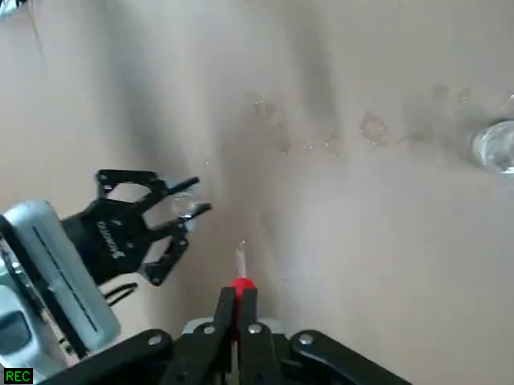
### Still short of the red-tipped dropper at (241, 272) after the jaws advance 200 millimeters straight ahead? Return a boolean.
true

